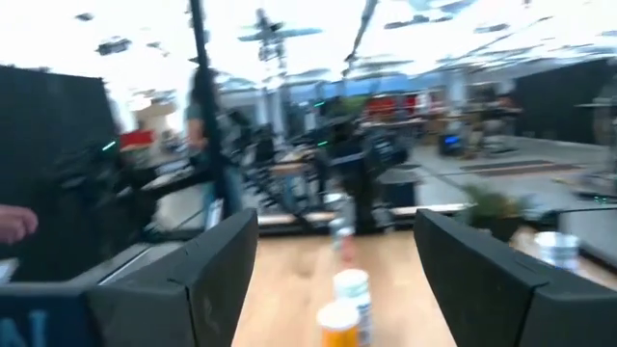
the bottle near (352,292) forward distance from tips along the approach axis (cm):
21.4
Own-frame vertical fingertip shift toward the bottle near (352,292):
down
the bottle near (352,292) sideways correction (cm; count right as positive):
4.3
